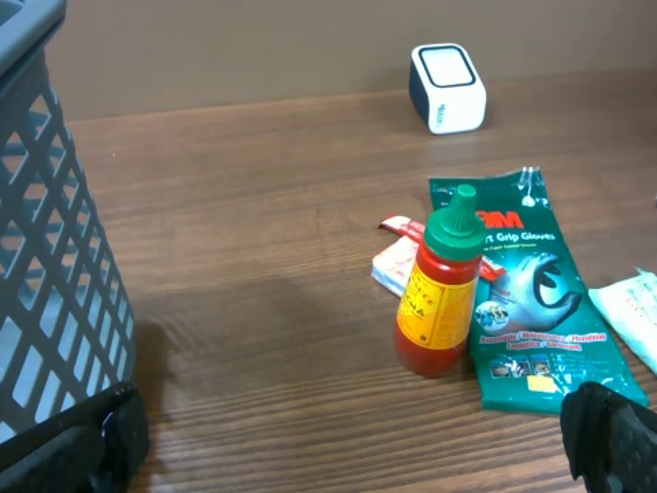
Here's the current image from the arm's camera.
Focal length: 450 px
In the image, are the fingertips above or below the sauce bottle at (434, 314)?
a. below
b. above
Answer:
a
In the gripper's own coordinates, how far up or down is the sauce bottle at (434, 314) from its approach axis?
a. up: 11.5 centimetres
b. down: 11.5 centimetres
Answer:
b
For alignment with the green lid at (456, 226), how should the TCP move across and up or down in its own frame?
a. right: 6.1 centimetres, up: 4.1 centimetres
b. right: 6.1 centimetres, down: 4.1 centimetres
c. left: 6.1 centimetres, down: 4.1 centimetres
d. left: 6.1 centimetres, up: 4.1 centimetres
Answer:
b
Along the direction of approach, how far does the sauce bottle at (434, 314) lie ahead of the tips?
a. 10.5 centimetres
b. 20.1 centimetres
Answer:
b
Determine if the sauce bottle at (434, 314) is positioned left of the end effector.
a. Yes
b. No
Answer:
b
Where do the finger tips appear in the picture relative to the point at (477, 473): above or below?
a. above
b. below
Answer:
a
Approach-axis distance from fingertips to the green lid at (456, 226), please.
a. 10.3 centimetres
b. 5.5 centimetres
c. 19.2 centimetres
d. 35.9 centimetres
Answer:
c
